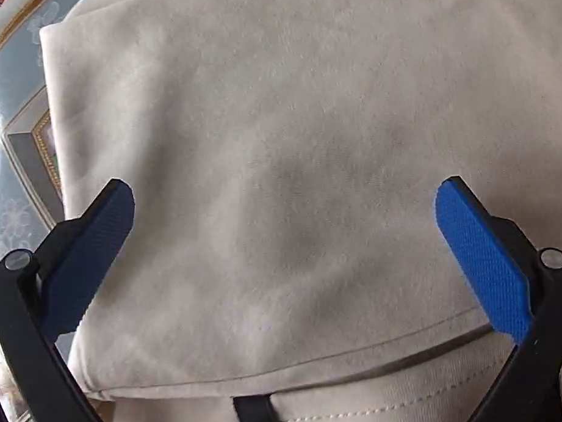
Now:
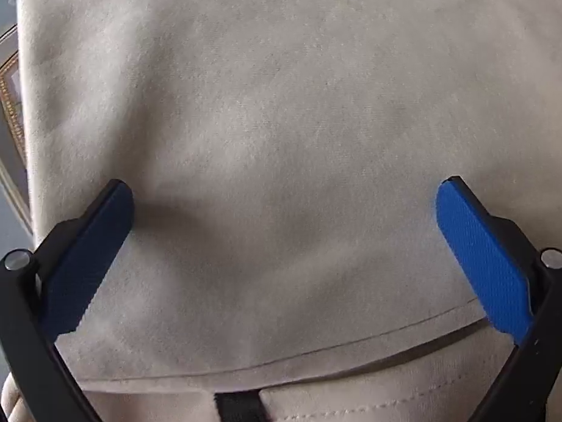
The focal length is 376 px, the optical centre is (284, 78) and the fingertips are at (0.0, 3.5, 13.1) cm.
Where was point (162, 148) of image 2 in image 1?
[176, 183]
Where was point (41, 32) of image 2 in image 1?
[66, 91]
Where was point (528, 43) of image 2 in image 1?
[526, 39]
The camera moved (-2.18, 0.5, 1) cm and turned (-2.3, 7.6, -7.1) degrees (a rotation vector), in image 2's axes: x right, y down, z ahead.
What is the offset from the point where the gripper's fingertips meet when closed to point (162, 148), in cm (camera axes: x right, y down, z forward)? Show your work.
Same point in image 1: (176, 183)
Lens distortion: small
Corrected for the turn = (176, 183) rotated by (2.3, -7.6, 7.1) degrees = (109, 154)
Parallax in x = 109 - 162 = -53 px
Pixels from centre = 109 - 284 = -175 px
Depth = (focal length * move right - pixels from centre * move ahead) / parallax = (376 * (-2.18) - (-175) * 1) / (-53) = (-819.68 - (-175)) / (-53) = -644.68 / (-53) = 12.2 cm
Right of the camera: about -4.2 cm
Down from the camera: about 2.4 cm
Offset = (right, down, depth) - fingertips = (-4.2, 2.4, 12.2) - (0.0, 3.5, 13.1) = (-4.2, -1.1, -0.9) cm
Would the fingertips close on that exact spot? maybe
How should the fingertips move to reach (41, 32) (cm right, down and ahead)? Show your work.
Same point in image 1: (66, 91)
Lens distortion: too large to triangulate
Estimated depth: about 14.0 cm
Right of the camera: about -10.8 cm
Down from the camera: about -2.0 cm
Offset = (right, down, depth) - fingertips = (-10.8, -2.0, 14.0) - (0.0, 3.5, 13.1) = (-10.8, -5.5, 0.9) cm
Would the fingertips close on that exact spot? no
